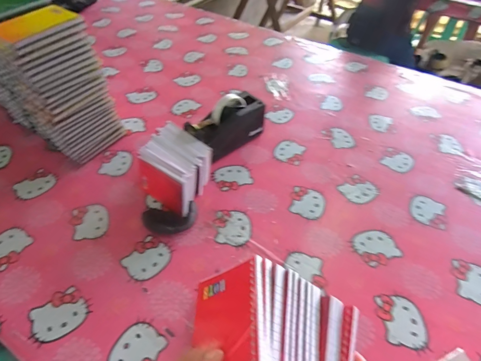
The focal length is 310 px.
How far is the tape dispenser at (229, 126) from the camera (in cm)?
71.0
